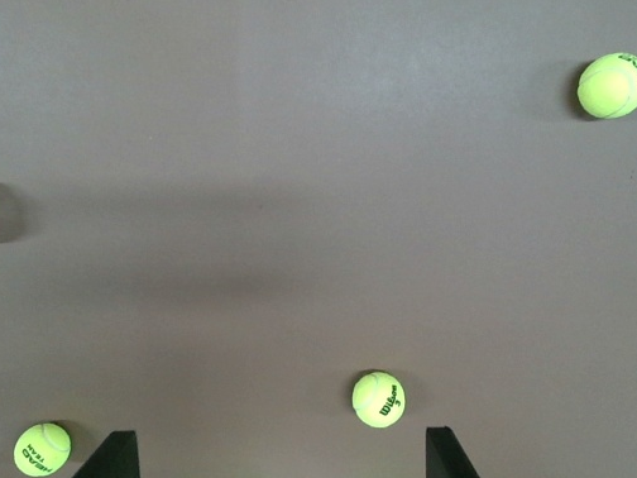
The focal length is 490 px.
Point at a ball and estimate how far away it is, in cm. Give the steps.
Position in the image: (613, 85)
Opposite edges: (613, 53), (613, 118)
Apparent size = 118 − 53 = 65 px
Actual size ≈ 6.5 cm
Depth = focal length × actual size / apparent size = 490 × 6.5 / 65 = 49.0 cm
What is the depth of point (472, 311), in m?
0.633
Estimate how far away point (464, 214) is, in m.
0.599
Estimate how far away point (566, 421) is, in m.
0.674
